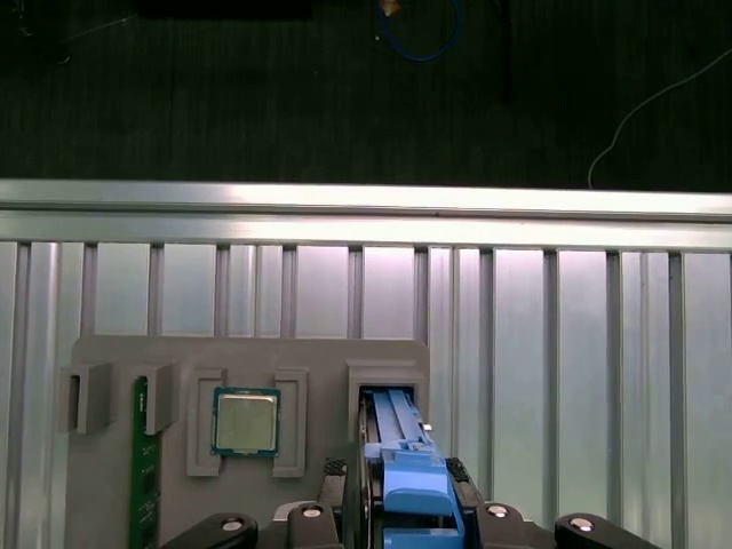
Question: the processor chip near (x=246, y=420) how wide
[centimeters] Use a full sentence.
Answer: The width across the processor chip near (x=246, y=420) works out to 4cm.

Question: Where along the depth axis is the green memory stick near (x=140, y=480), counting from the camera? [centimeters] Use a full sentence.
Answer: From where the picture was taken, the green memory stick near (x=140, y=480) is about 24cm away.

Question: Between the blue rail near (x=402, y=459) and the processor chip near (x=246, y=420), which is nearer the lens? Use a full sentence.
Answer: Comparing how far the processor chip near (x=246, y=420) and the blue rail near (x=402, y=459) are from the camera, the nearer is the blue rail.

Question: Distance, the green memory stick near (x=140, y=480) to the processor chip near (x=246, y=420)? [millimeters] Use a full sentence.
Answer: The vector from the green memory stick near (x=140, y=480) to the processor chip near (x=246, y=420) has a length of 63mm.

